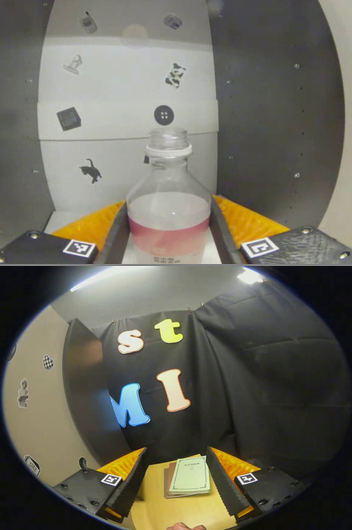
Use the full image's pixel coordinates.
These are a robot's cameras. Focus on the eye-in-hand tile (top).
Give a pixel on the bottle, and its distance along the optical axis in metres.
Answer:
(169,221), 0.108 metres

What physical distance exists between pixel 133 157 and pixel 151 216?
0.268 metres

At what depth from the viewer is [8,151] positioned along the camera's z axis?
185mm

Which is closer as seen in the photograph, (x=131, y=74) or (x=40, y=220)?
(x=40, y=220)

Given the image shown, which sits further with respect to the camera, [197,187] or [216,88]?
[216,88]

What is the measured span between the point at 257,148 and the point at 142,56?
0.292 meters

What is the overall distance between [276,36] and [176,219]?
291mm

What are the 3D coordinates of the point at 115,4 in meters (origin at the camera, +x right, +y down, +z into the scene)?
(-0.130, -0.306, 0.316)

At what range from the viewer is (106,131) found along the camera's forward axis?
13.64 inches

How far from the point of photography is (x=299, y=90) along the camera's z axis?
21.6cm

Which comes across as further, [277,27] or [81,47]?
[81,47]

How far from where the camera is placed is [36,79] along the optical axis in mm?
275

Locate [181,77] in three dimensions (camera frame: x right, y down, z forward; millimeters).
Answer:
(12, -126, 385)

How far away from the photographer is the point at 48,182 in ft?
1.043

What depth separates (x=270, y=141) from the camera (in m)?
0.283

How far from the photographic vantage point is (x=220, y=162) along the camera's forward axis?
42.3 cm

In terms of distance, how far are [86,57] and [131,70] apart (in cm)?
9.4

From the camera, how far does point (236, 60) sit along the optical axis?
33.2cm
